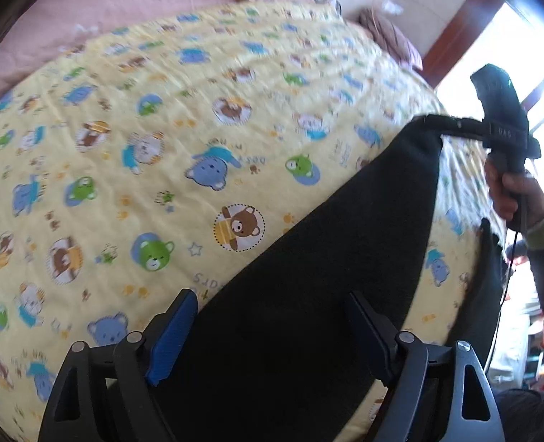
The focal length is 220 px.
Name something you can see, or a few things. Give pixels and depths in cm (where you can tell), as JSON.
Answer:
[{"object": "yellow bear-print blanket", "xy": [150, 142], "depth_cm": 15.4}, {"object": "bright window", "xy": [526, 63]}]

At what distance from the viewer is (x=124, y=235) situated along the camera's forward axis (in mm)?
129

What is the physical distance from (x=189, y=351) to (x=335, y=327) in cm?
9.1

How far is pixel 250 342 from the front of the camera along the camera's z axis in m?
0.113

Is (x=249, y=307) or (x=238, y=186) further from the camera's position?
(x=238, y=186)

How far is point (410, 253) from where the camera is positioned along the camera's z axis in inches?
6.07

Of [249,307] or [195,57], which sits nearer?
[249,307]

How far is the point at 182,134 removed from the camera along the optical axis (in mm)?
163

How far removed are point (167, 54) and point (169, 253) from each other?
9.28 inches

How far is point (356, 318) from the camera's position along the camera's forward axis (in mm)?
105

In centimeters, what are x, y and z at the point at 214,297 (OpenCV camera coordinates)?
(-3.5, 4.6, 12.4)

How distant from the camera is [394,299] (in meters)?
0.137

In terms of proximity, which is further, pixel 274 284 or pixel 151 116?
pixel 151 116

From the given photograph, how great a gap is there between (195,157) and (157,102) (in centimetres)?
7.7

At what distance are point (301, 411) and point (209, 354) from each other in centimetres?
7.0

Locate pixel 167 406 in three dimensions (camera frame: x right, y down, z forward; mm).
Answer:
(-63, 111, 87)

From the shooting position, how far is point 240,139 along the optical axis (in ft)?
0.575

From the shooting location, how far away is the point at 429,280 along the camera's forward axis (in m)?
0.159
